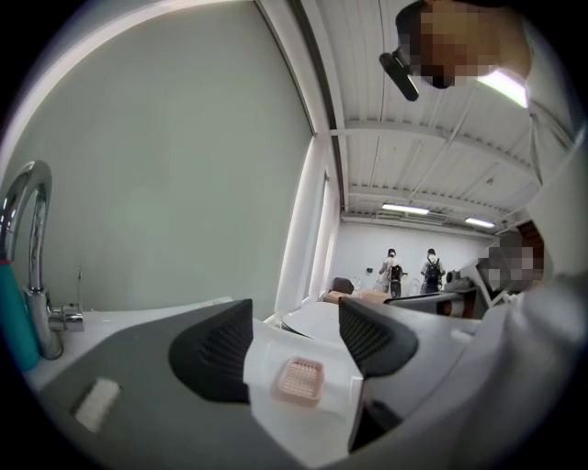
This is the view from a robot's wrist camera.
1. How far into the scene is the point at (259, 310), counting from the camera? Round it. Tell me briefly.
Maybe 0.91 m.
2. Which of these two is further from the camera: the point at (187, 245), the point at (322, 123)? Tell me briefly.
The point at (322, 123) is the more distant one.
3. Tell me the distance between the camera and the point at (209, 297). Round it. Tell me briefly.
That's 0.51 m.
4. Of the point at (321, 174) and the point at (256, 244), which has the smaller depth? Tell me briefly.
The closer one is the point at (256, 244).
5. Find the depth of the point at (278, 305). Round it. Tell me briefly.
That's 1.14 m.
